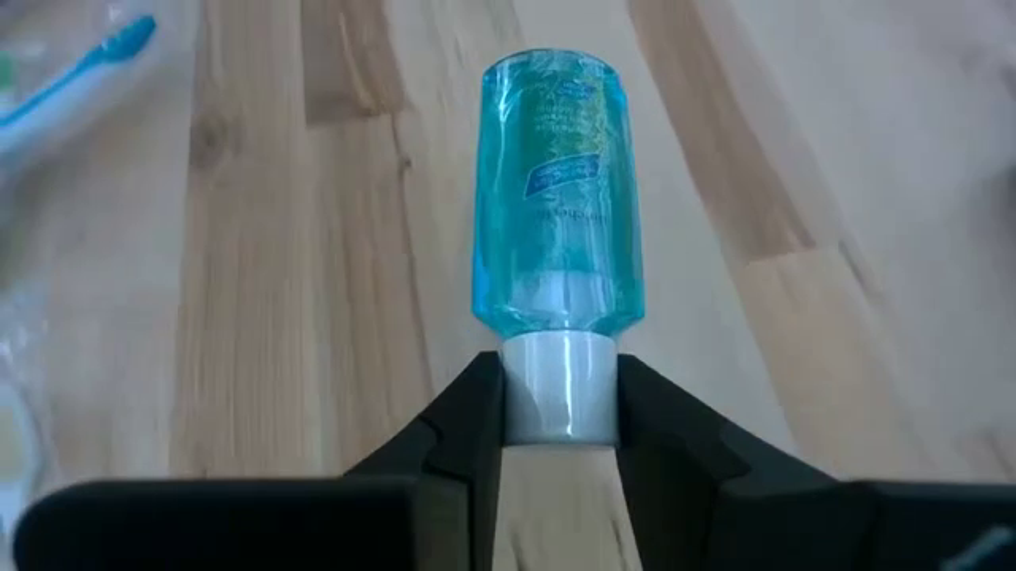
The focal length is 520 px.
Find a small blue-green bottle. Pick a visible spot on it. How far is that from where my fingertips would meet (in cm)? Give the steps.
Where the fingertips would meet: at (558, 374), depth ≈ 10.9 cm
Small blue-green bottle: at (559, 298), depth ≈ 9.5 cm
Forward = object depth − fingertip depth = 9.5 − 10.9 = -1.4 cm
Right of the fingertips ≈ -0.1 cm
Down from the fingertips ≈ -1.6 cm
Distance = √(forward² + right² + down²) = √((-1.4)² + (-0.1)² + (-1.6)²) = 2.1 cm
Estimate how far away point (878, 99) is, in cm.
18.5
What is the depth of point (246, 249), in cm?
17.2
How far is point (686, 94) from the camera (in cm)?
18.9
